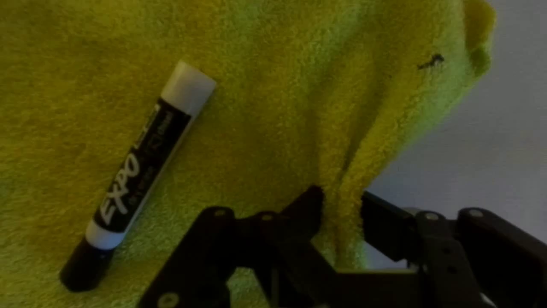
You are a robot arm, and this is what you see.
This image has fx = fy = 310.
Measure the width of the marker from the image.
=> Around 17 mm
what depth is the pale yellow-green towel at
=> Around 151 mm
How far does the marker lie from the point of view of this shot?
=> Around 144 mm
